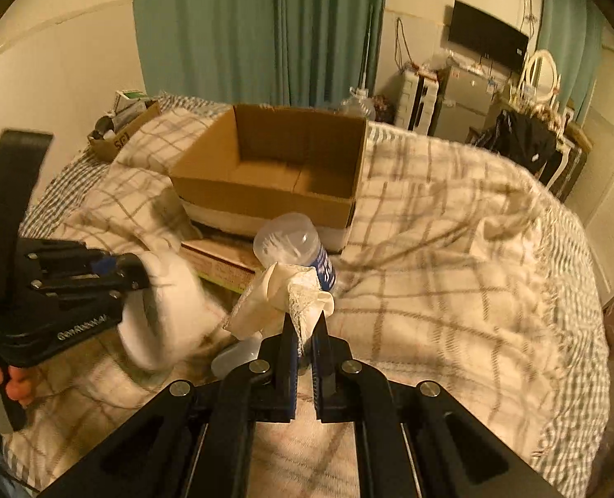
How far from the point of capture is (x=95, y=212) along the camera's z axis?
25.4cm

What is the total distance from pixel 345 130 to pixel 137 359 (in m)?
0.381

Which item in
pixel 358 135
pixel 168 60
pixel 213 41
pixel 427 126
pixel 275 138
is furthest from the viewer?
pixel 427 126

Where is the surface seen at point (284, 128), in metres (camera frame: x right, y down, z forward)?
(-0.035, -0.192, 0.374)

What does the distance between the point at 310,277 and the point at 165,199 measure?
29.4cm

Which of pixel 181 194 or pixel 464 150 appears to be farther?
pixel 464 150

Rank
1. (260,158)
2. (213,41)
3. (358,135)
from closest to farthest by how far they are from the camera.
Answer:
(358,135), (260,158), (213,41)

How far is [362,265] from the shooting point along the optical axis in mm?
289

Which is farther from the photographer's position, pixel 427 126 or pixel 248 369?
pixel 427 126

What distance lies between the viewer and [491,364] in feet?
0.445

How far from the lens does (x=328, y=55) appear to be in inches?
70.87

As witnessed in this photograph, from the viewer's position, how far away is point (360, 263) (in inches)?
11.38

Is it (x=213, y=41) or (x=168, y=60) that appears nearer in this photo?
(x=168, y=60)

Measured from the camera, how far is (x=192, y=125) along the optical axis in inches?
17.33

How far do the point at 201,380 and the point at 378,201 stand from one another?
333mm

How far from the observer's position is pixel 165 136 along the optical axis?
405 millimetres

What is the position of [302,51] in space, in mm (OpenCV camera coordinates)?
(-36, -1797, 1802)

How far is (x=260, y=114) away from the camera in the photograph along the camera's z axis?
0.359 meters

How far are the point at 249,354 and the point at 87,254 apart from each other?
0.154 m

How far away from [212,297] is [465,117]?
2091 millimetres

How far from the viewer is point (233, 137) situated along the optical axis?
0.383 metres

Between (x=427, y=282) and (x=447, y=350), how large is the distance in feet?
0.311

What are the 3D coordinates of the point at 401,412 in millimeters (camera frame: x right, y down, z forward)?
(29, 49, 61)
